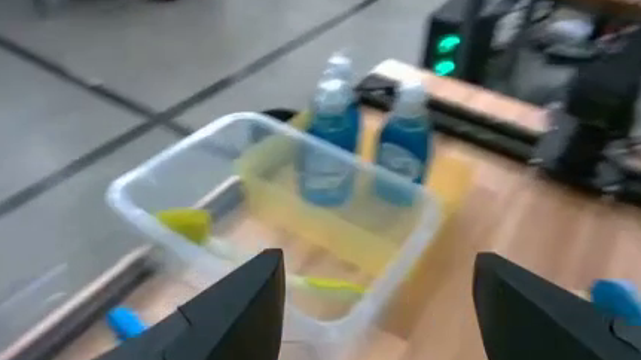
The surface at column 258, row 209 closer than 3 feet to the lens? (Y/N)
Y
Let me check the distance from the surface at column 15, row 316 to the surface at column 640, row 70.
~5.6 feet
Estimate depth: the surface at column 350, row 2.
Around 12.1 feet.
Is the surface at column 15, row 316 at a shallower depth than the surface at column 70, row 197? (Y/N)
Y
